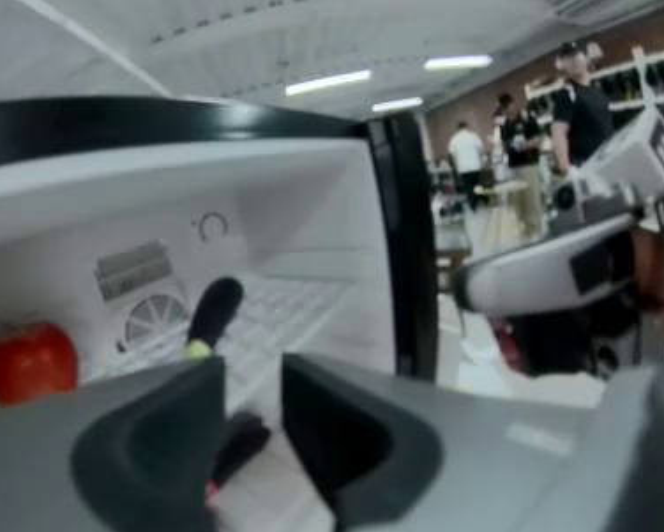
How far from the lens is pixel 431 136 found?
6.45m

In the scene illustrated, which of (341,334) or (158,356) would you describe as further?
(341,334)

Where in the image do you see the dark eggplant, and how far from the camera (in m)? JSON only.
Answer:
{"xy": [214, 311], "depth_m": 0.230}

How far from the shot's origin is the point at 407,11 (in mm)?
2235

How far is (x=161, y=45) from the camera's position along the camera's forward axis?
154.6 cm

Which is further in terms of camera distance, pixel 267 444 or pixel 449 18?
pixel 449 18

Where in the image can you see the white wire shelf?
[292, 304]

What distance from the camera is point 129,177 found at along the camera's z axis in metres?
0.08

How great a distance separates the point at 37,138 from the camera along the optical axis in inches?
1.63

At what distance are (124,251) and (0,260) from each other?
4.96 inches

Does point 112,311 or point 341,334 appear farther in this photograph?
point 341,334

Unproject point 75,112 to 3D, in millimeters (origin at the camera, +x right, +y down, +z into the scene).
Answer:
(-80, -49, 50)

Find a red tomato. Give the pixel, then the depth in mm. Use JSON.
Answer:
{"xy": [30, 361], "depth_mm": 114}

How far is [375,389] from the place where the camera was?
86 millimetres

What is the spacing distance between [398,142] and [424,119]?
7.48 m

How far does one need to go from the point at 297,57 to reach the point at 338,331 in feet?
12.07

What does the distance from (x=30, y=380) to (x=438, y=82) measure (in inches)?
268.26

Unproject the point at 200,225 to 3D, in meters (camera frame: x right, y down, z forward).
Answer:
(-0.169, -0.051, 0.313)

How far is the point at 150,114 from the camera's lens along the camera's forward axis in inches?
2.93

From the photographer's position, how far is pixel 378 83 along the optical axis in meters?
4.49
